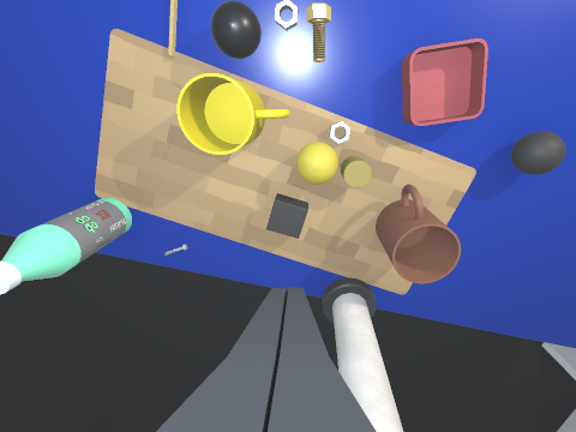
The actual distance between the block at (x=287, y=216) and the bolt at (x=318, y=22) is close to 24.3 centimetres.
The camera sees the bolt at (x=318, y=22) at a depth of 33.3 centimetres.
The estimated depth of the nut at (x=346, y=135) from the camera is 37.9 centimetres.
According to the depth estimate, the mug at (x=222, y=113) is 39.1 centimetres from the camera.
